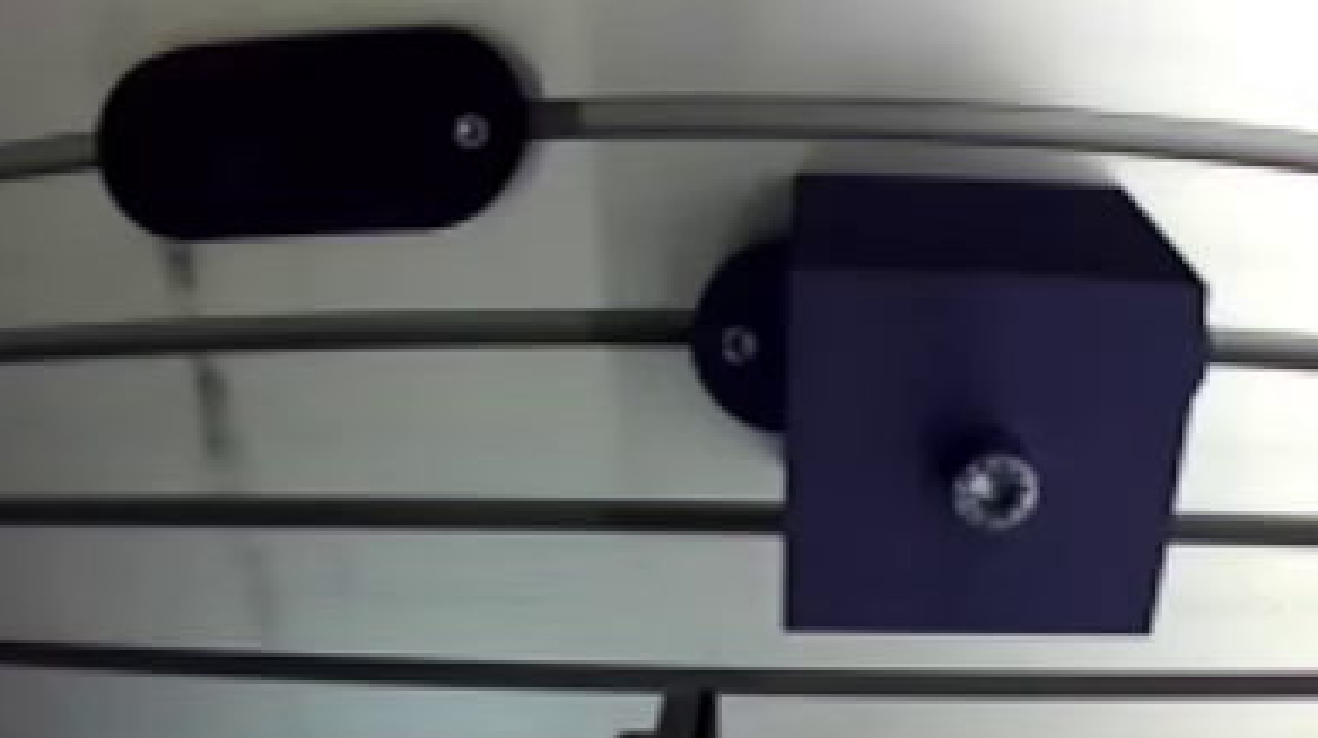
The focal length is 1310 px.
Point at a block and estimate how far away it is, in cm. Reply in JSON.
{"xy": [889, 394], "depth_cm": 22.9}
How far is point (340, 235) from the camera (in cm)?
27.5
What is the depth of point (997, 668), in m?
0.35
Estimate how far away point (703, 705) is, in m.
0.16
